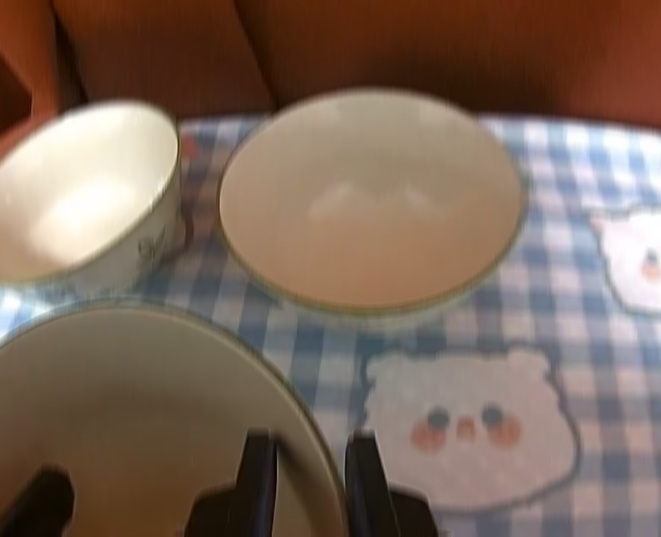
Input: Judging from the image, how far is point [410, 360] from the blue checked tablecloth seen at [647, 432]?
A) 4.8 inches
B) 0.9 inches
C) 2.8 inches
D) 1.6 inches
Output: A
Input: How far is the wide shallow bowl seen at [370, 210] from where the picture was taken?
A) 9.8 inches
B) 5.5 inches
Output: A
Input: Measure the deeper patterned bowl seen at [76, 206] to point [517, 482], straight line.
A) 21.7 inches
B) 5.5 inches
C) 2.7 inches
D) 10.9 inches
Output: D
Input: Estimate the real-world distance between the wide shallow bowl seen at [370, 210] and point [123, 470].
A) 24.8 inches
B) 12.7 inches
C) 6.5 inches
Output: C
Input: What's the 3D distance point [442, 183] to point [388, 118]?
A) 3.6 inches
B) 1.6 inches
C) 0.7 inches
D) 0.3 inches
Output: B
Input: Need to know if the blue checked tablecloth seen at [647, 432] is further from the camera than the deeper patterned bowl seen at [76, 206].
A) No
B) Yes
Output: A
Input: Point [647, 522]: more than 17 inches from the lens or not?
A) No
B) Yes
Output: A
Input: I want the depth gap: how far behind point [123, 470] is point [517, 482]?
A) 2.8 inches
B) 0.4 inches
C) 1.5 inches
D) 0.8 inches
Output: A
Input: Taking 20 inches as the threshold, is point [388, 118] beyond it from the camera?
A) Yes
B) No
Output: B
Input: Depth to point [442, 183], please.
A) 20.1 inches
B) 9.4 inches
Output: B
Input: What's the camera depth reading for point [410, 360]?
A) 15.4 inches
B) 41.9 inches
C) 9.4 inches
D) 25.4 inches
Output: C
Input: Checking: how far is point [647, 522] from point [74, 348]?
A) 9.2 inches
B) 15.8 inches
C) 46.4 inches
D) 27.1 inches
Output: A
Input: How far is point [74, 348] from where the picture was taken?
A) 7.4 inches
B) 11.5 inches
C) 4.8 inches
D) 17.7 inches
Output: C
